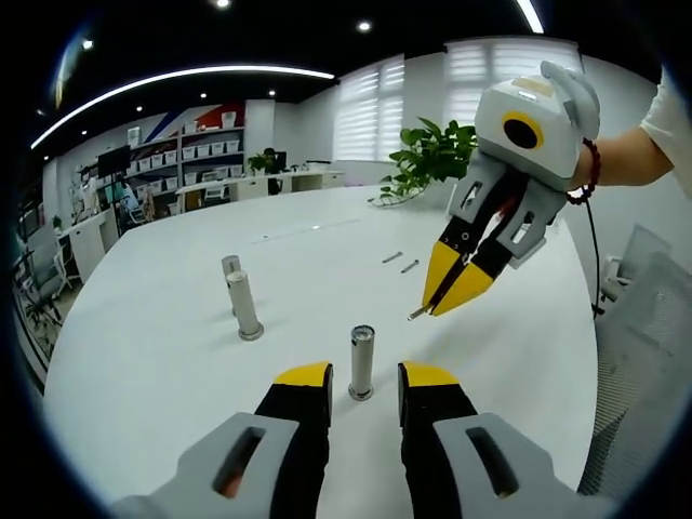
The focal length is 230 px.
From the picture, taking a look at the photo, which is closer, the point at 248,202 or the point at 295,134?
the point at 248,202

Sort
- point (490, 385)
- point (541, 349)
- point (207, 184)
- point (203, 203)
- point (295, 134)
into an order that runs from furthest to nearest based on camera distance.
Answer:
point (295, 134) → point (203, 203) → point (207, 184) → point (541, 349) → point (490, 385)

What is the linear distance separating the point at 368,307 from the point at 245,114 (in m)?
5.60

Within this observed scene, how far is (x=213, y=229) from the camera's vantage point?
51.0 centimetres

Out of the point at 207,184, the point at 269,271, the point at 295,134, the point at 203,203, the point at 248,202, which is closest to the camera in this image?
the point at 269,271

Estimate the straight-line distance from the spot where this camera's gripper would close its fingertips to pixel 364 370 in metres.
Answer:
0.02

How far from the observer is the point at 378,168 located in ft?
10.82

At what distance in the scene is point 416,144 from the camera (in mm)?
816

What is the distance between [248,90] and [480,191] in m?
5.82

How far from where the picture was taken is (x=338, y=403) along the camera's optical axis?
14.1 centimetres

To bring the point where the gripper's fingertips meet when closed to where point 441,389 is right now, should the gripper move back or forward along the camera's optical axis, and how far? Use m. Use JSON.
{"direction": "back", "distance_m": 0.039}

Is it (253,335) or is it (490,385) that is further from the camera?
(253,335)

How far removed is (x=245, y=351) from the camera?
0.18 meters

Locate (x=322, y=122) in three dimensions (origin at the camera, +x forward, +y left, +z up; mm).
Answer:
(4141, 825, 2986)

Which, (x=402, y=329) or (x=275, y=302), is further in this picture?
(x=275, y=302)

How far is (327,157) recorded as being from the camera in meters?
4.27

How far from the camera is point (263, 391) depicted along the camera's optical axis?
0.466ft

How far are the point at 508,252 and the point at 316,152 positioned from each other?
5125mm

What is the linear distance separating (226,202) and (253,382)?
14.406 ft

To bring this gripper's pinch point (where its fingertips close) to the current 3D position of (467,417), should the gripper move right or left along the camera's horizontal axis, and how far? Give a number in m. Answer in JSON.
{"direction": "right", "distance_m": 0.031}

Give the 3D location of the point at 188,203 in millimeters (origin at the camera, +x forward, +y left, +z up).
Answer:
(3470, 3441, 1186)

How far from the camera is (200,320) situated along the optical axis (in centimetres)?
20.4

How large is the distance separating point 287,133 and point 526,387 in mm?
5903

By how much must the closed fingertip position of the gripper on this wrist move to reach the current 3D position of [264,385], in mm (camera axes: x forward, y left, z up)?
(32, 79, -37)

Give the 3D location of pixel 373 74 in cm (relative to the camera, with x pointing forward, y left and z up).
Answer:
(283.4, -19.8, 315.4)

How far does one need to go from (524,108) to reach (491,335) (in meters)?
0.21

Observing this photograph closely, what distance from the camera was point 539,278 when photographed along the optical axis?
328 millimetres
